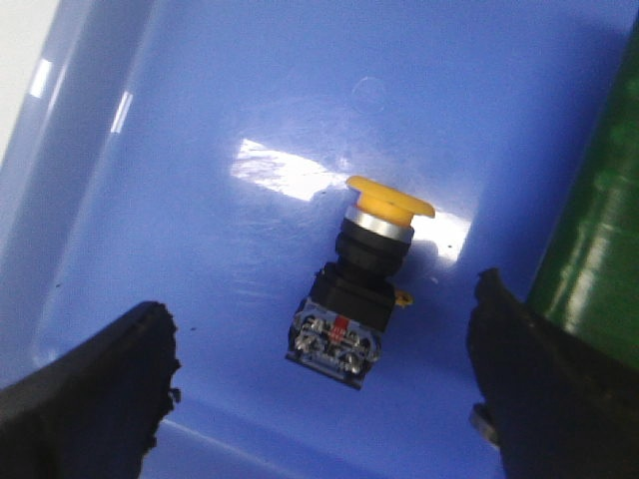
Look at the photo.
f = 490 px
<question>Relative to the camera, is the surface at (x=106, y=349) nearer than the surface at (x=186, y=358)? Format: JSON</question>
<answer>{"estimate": true}</answer>
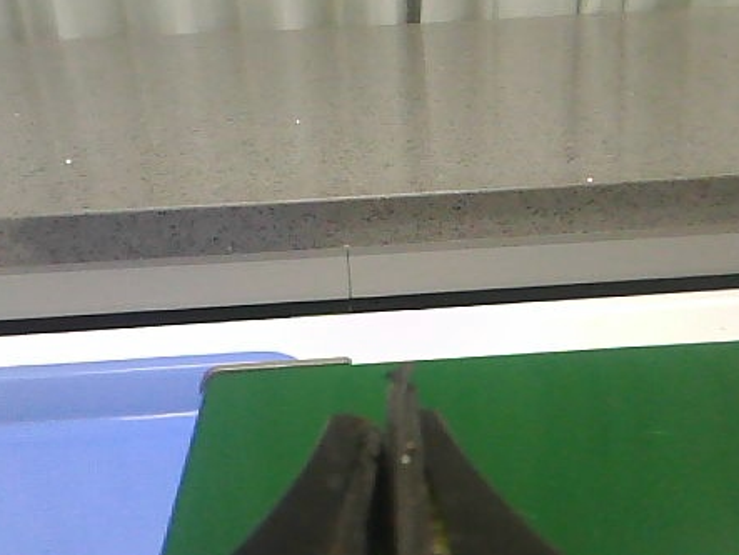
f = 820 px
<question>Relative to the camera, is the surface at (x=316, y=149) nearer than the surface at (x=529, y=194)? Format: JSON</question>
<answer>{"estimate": false}</answer>
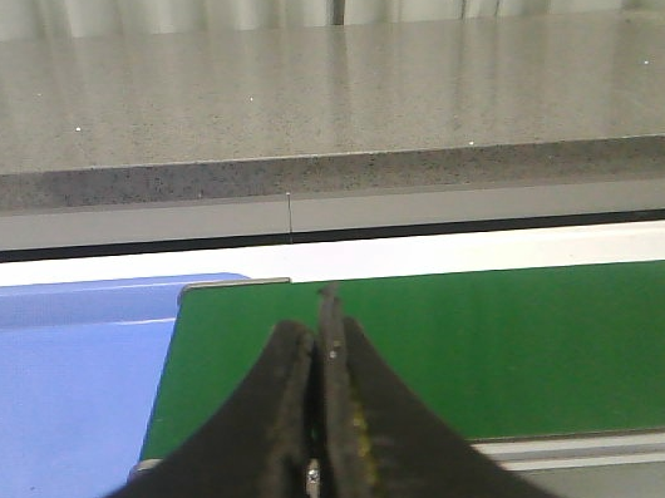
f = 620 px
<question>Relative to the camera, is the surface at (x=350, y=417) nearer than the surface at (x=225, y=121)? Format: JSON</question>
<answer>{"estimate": true}</answer>
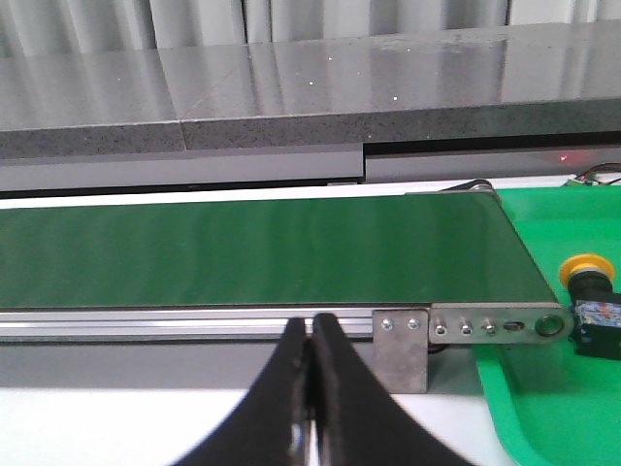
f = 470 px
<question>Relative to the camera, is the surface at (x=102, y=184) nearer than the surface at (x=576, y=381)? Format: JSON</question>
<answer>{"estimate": false}</answer>
